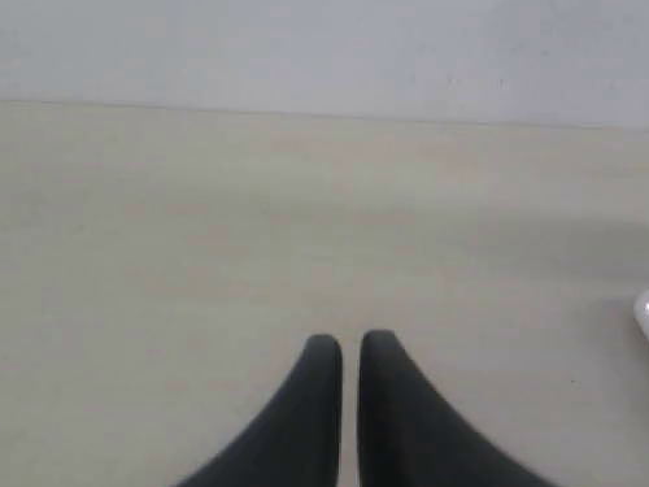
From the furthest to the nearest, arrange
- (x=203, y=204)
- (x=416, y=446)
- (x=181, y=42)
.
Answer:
(x=181, y=42)
(x=203, y=204)
(x=416, y=446)

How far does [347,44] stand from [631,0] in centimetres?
28.3

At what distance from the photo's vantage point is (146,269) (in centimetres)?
46.0

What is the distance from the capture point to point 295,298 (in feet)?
1.42

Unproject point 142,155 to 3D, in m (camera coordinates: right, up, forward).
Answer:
(-0.172, 0.084, 0.613)

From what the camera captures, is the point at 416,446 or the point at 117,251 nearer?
the point at 416,446

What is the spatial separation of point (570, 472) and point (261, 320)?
200mm

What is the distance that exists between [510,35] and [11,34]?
0.50 metres

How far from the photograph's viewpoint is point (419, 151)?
63.7cm

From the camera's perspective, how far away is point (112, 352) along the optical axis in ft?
1.28

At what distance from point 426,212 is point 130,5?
14.22 inches

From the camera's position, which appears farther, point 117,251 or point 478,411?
point 117,251

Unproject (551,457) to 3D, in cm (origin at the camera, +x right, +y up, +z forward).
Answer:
(11.6, -10.9, 32.5)

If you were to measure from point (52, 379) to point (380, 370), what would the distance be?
322 mm

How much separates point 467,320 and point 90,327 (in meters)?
0.24

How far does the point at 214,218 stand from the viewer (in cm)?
51.9

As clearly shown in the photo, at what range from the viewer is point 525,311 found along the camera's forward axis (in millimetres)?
423

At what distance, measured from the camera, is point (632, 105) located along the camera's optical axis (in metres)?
0.68

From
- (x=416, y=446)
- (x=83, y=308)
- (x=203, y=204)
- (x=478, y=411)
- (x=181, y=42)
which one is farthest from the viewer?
(x=181, y=42)

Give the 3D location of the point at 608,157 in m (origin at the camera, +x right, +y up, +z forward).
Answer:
(0.283, 0.085, 0.629)

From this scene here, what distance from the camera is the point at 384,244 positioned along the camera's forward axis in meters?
0.49

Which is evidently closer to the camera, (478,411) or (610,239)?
(478,411)

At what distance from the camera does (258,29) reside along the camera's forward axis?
2.139 ft
